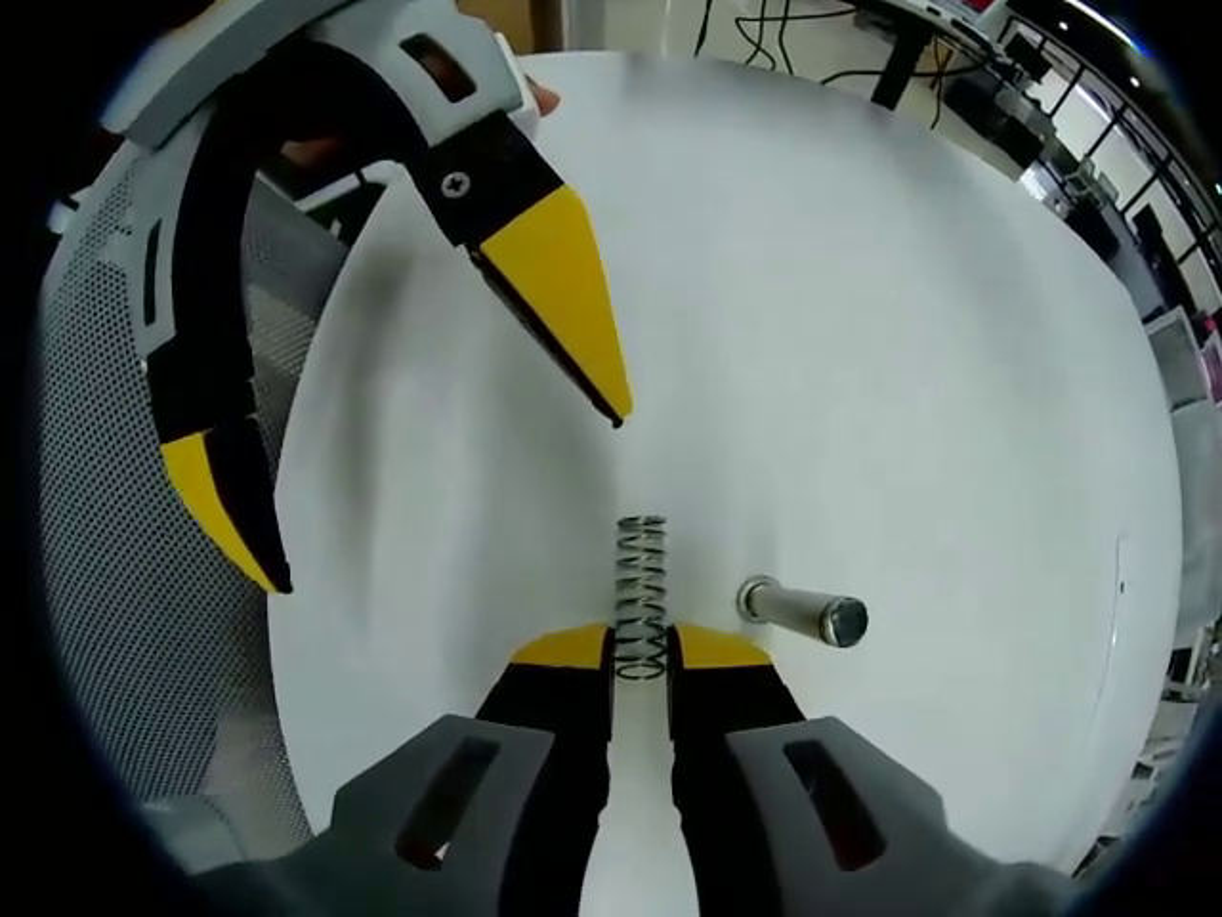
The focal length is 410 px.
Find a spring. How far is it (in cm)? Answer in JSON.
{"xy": [642, 583], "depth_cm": 12.2}
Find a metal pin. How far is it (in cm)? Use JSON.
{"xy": [802, 612], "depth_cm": 8.0}
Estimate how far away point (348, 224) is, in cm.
16.9
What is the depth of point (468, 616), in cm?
11.9
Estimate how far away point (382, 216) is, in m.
0.17
